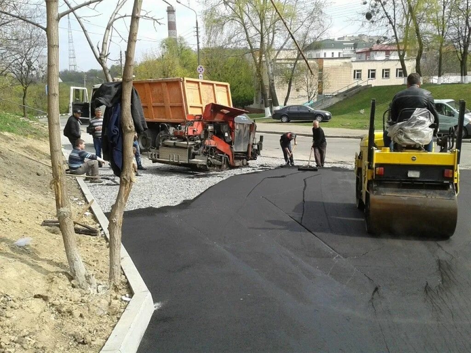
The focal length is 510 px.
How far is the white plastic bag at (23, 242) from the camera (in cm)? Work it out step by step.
Edge pixels: (14, 245), (32, 239)
Real size ≈ 20.0 cm
Apparent size = √((32 − 14)² + (245 − 239)²) = 19 px
Depth = focal length × real size ÷ apparent size = 510 × 20.0 ÷ 19 = 536.8 cm
